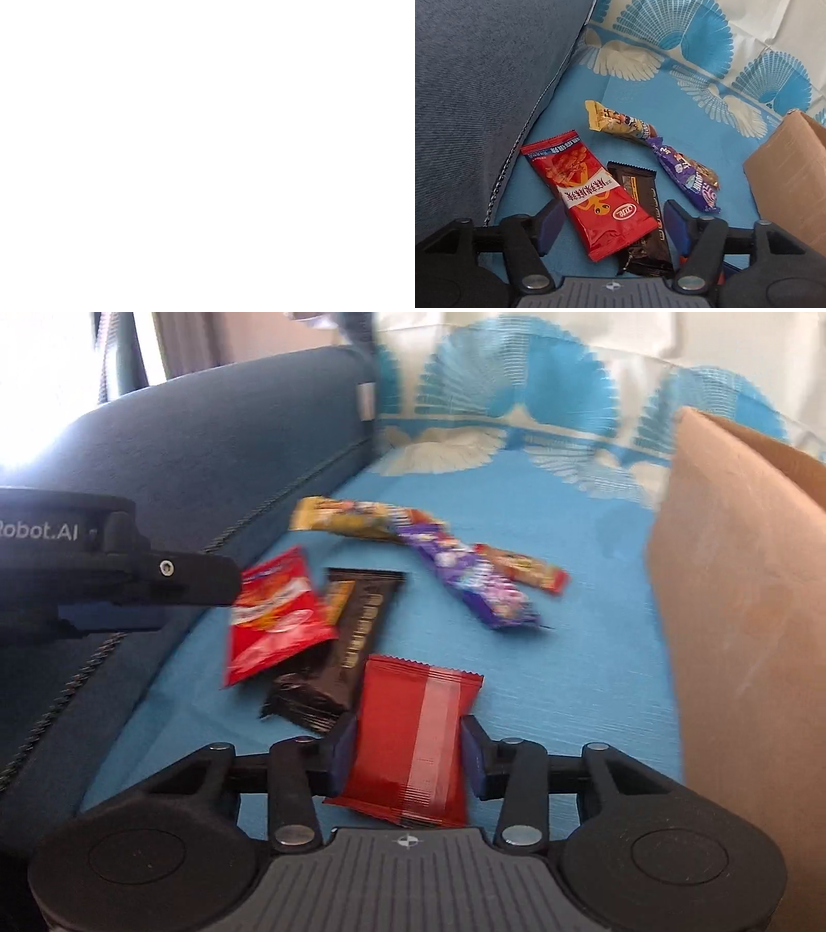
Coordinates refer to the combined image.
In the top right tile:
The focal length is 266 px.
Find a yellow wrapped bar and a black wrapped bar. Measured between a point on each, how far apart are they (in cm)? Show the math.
Yellow wrapped bar: at (616, 124), depth ~ 28.1 cm
Black wrapped bar: at (658, 248), depth ~ 21.1 cm
Gap in the image plane ~ 11.5 cm
Depth gap = 28.1 - 21.1 = 7.0 cm
Straight-line distance = sqrt(gap in the image plane**2 + depth gap**2) = sqrt(11.5**2 + 7.0**2) = 13.5 cm
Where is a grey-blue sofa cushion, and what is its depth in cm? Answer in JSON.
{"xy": [445, 63], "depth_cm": 8.6}
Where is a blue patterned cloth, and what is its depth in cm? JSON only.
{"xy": [712, 131], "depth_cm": 43.3}
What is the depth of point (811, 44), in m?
0.507
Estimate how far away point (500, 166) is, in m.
0.171
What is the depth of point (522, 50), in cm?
15.4
